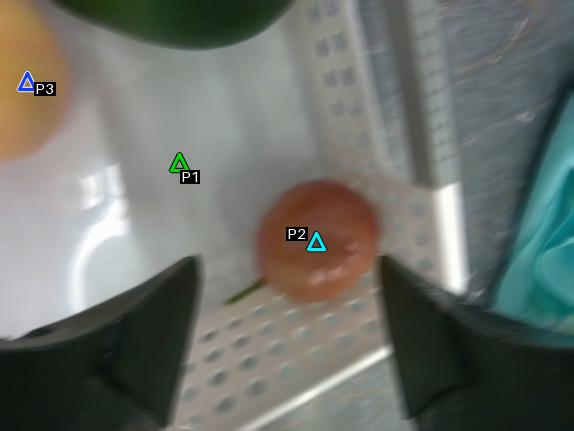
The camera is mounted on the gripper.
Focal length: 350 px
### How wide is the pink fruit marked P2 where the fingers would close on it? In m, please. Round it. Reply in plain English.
0.06 m wide.

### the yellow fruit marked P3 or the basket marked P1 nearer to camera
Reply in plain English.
The yellow fruit.

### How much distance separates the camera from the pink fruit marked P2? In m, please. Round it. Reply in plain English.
Close to 0.16 m.

